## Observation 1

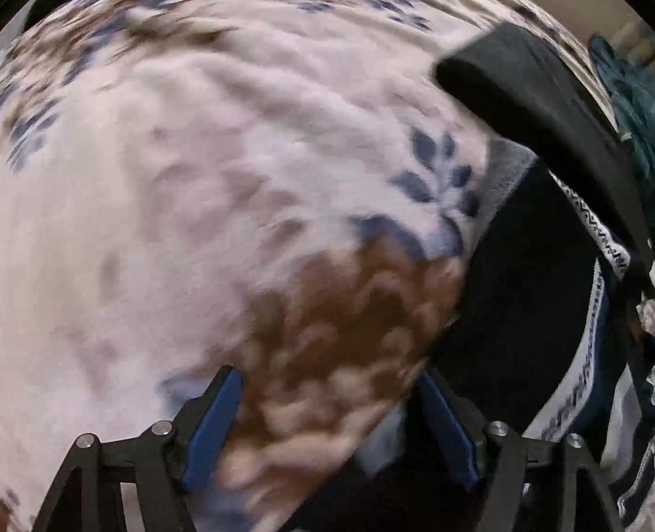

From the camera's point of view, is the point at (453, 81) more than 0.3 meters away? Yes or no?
No
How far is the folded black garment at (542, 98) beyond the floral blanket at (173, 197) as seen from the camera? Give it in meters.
Looks like 0.020 meters.
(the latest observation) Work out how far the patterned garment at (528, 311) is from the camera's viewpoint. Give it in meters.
It's about 0.109 meters away.
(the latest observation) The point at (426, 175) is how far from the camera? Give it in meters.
It's 0.145 meters away.
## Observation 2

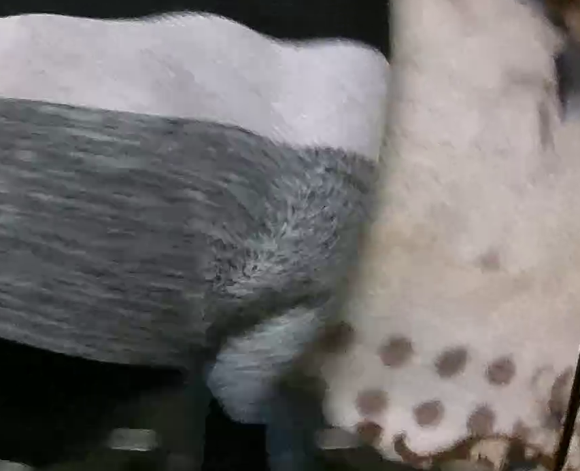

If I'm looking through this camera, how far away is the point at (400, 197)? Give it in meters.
0.148 meters from the camera.
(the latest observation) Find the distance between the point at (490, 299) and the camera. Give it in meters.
Roughly 0.149 meters from the viewpoint.
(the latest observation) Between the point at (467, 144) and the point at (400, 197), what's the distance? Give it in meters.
Straight line: 0.038 meters.
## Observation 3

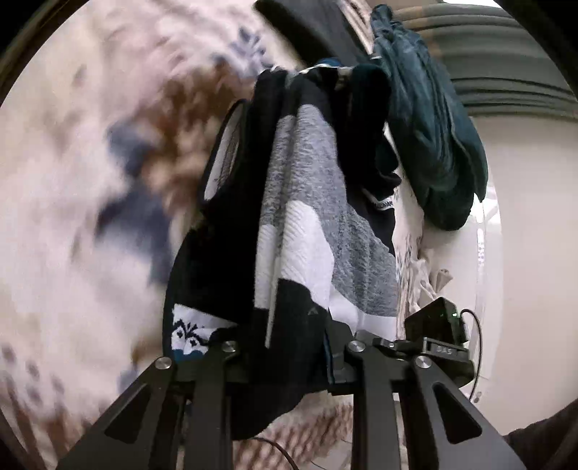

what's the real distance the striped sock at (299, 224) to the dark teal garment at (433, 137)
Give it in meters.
roughly 0.638 meters
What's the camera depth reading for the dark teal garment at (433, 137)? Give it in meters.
The depth is 0.481 meters.
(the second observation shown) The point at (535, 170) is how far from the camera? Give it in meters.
Estimated at 0.155 meters.
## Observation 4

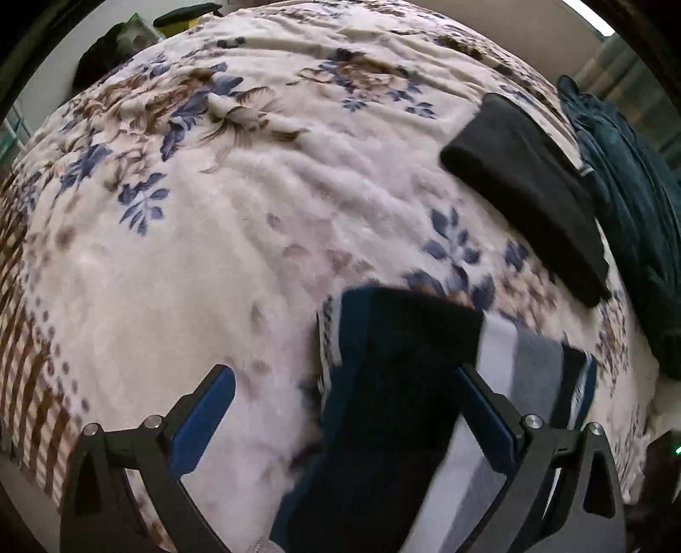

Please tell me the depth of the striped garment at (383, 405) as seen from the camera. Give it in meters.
Its depth is about 0.121 meters.
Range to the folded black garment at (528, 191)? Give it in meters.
0.212 meters.
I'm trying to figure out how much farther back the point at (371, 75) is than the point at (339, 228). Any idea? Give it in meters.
by 0.072 meters
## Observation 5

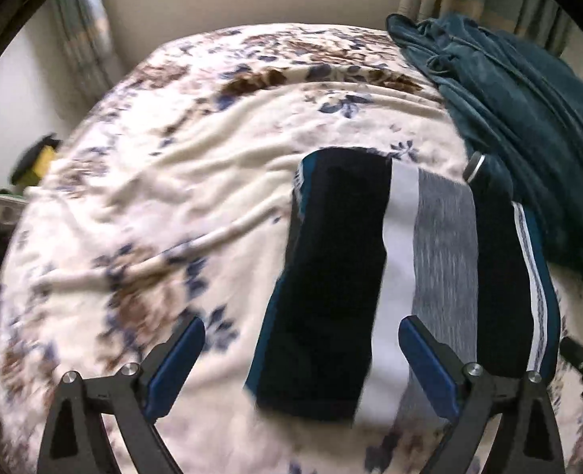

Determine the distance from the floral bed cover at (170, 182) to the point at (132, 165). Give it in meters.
It's about 0.104 meters.
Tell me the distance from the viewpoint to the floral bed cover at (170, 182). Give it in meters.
Around 0.306 meters.
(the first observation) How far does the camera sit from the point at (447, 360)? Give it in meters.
0.114 meters or so.
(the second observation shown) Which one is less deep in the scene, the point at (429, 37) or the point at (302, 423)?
It looks like the point at (302, 423) is nearer.
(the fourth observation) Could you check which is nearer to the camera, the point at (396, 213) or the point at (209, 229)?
The nearer one is the point at (209, 229).
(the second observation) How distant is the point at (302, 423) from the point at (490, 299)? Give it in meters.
I get 0.100 meters.
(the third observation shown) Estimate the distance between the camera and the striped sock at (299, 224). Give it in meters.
Roughly 0.081 meters from the viewpoint.
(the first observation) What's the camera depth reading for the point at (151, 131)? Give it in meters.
Close to 0.127 meters.
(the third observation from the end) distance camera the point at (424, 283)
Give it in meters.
Estimated at 0.687 meters.
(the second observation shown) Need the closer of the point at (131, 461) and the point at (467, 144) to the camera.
It looks like the point at (131, 461) is nearer.
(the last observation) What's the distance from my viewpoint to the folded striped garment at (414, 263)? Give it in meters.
The folded striped garment at (414, 263) sits about 0.177 meters away.
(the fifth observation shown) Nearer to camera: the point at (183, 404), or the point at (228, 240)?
The point at (183, 404), by the look of it.
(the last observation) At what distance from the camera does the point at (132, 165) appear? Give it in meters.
Estimated at 0.330 meters.
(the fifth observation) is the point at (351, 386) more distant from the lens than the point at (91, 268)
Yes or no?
No
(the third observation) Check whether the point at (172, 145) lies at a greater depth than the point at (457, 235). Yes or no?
No
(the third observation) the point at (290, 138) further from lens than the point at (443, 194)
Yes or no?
No
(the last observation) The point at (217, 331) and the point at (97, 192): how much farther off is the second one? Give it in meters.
Close to 0.086 meters.
